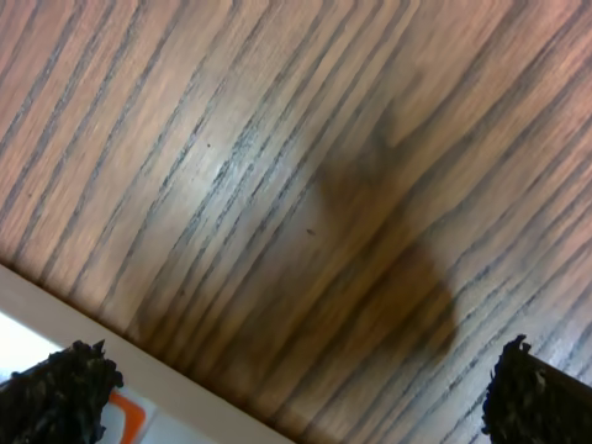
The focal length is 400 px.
* **point <518, 61> depth estimate:** 10 cm.
* **point <283, 85> depth value:** 11 cm.
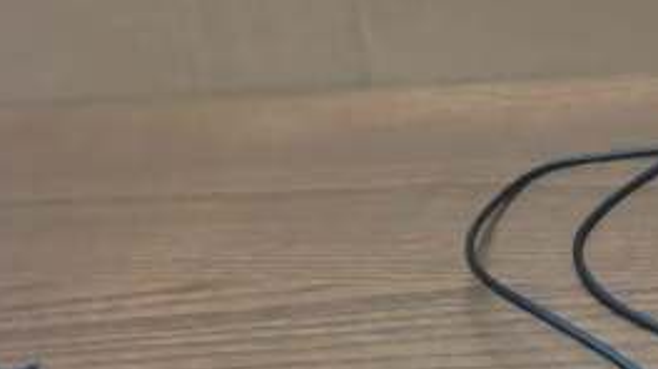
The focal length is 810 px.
* **point <599, 365> depth estimate:** 34 cm.
* **point <71, 150> depth value:** 64 cm.
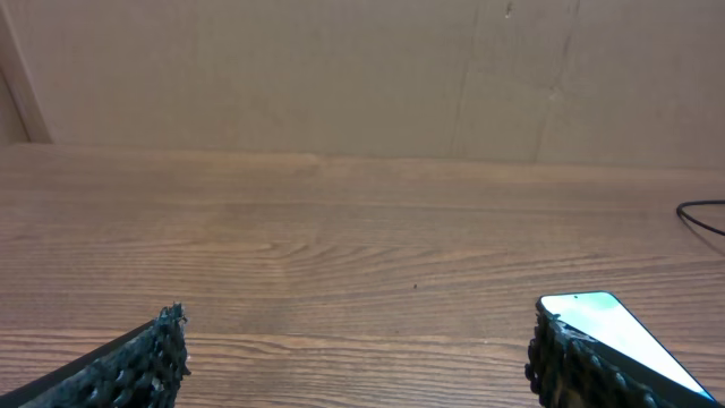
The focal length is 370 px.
* **point <571, 85> depth estimate:** 57 cm.
* **point <436, 110> depth value:** 59 cm.
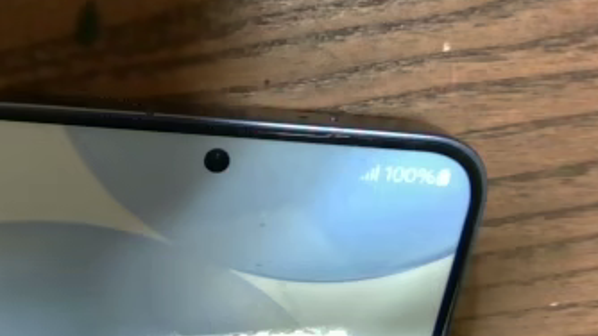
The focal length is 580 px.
* **point <269, 56> depth estimate:** 8 cm.
* **point <407, 104> depth value:** 9 cm.
